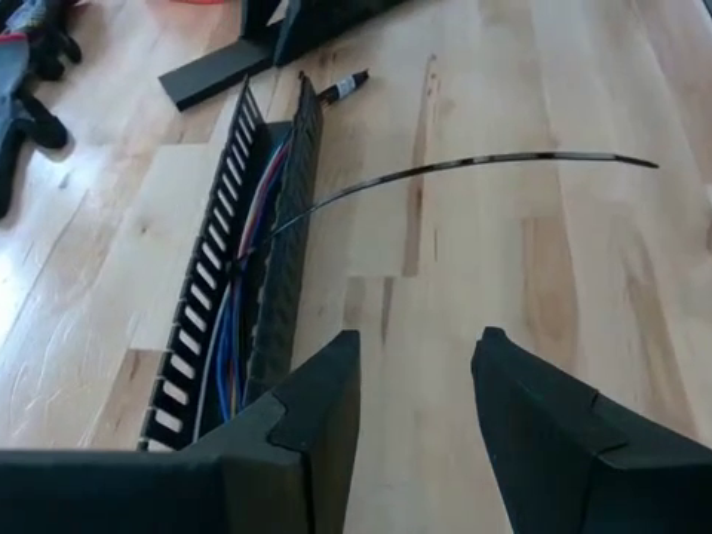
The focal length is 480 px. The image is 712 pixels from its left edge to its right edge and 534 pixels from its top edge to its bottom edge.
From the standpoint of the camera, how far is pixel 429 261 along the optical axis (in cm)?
29.4

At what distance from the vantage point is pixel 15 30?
1.625ft

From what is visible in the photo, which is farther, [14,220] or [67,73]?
[67,73]

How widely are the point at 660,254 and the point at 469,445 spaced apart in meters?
0.160

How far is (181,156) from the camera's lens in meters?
0.384

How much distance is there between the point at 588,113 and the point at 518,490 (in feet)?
1.099

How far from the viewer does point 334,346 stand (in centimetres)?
9.6

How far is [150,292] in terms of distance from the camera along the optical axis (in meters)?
0.313

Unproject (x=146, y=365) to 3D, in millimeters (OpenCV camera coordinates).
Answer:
(-123, 58, 283)

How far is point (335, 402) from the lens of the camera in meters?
0.072

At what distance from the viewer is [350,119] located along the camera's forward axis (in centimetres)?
37.8

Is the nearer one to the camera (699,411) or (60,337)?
(699,411)

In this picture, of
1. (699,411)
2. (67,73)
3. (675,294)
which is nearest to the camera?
(699,411)

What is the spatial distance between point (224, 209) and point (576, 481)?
278 millimetres

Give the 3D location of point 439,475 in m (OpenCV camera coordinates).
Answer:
(0.040, 0.099, 0.226)

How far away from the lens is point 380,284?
290 mm

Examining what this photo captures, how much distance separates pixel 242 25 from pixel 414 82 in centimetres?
18.3
